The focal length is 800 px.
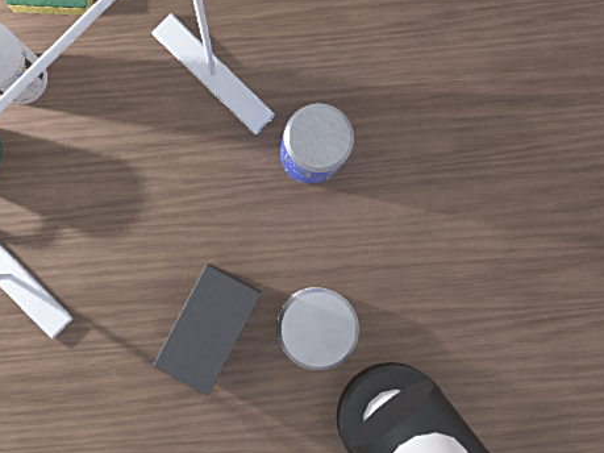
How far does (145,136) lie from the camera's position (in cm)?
86.8

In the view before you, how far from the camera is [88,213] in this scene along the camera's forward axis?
2.823 feet

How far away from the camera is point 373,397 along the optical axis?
83.6 cm

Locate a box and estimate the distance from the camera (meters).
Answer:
(207, 328), 0.767 meters

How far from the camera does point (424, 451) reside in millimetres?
614

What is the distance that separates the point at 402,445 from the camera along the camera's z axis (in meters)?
0.645

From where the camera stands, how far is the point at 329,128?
0.758 m

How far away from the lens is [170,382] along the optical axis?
0.858 m

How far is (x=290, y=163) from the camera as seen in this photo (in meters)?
0.793
